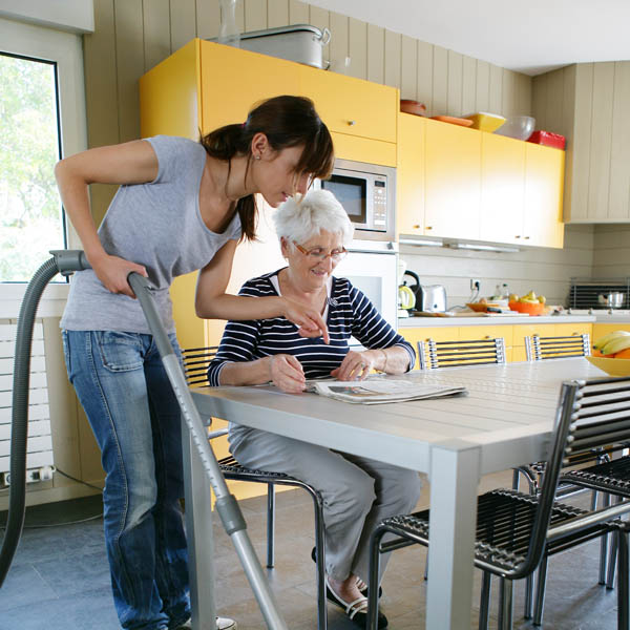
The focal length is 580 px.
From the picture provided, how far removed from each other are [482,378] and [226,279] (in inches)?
30.1

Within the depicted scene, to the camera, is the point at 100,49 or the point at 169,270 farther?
the point at 100,49

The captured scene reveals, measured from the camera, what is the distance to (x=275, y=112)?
4.35 ft

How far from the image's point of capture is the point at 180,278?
269 centimetres

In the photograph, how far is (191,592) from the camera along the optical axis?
1.37 meters

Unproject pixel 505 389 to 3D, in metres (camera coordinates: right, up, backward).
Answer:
(0.47, -0.18, -1.41)

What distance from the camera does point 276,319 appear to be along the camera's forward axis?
1.63m

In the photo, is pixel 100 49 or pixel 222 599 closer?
pixel 222 599

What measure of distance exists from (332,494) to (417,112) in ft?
9.07

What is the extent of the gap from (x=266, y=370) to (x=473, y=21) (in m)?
3.18

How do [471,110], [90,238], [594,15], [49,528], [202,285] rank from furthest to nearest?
[471,110] > [594,15] > [49,528] > [202,285] > [90,238]

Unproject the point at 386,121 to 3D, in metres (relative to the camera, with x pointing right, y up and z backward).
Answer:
(0.38, 1.03, -3.06)

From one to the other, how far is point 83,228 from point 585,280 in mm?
4687

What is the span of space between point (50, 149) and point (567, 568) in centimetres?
281

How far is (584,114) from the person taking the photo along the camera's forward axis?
434 centimetres

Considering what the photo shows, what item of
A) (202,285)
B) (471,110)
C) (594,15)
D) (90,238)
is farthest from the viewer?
(471,110)

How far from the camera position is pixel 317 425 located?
99 cm

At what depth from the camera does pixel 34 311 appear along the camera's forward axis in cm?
136

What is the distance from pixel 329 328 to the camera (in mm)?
1690

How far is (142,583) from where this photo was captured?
4.46ft

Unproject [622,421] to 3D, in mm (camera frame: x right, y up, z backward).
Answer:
(562, -195, -1053)

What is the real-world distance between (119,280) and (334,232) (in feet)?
2.13
